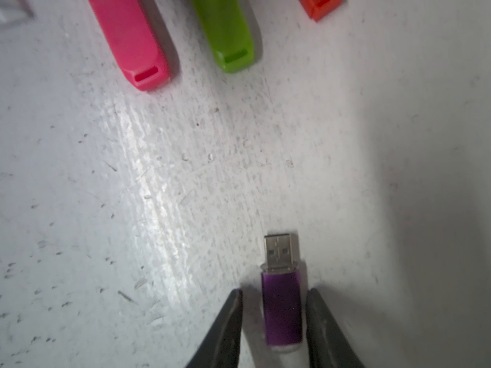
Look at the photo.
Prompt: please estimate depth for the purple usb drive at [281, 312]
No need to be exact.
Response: About 0.09 m

